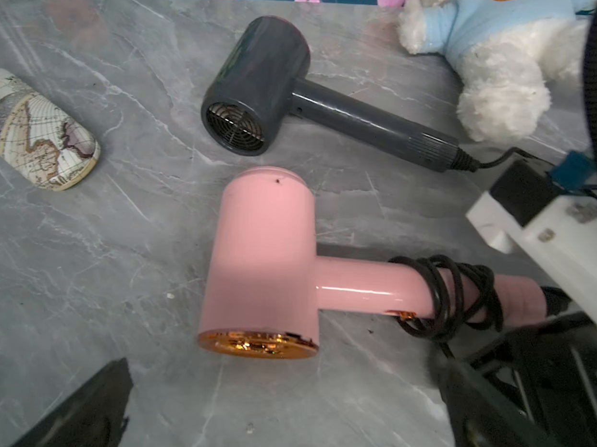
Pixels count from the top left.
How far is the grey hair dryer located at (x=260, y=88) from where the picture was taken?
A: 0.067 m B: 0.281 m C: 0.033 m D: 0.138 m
B: 0.281 m

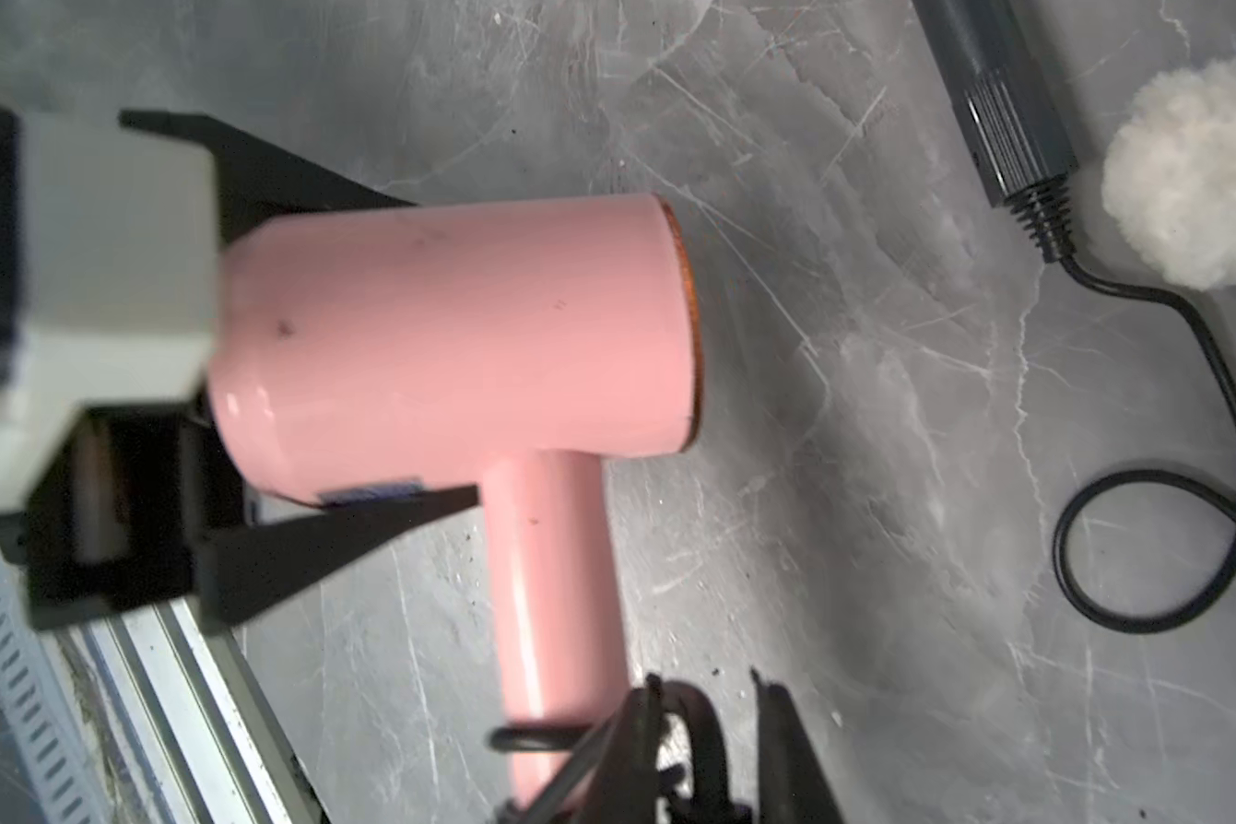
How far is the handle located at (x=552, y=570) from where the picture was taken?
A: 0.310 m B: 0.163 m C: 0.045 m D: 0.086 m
B: 0.163 m

